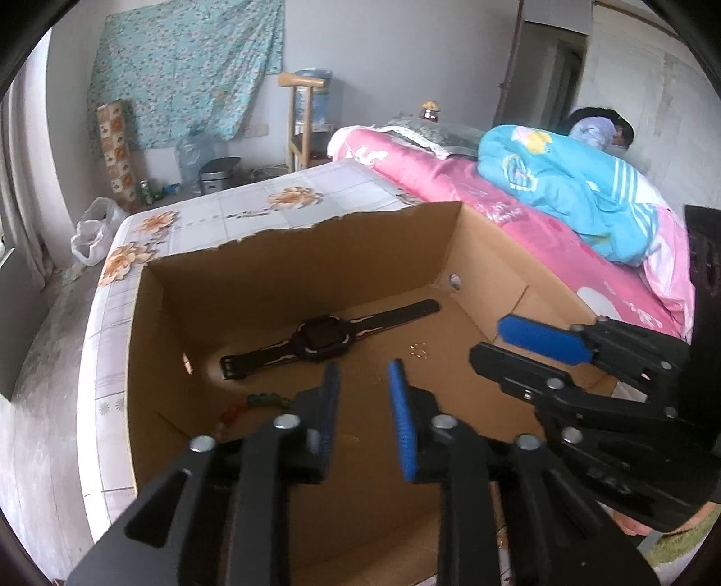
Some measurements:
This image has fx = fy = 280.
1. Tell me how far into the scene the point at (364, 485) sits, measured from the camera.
17.1cm.
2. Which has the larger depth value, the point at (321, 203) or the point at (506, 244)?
It would be the point at (321, 203).
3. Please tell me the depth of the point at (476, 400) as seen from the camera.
22.6cm, roughly.
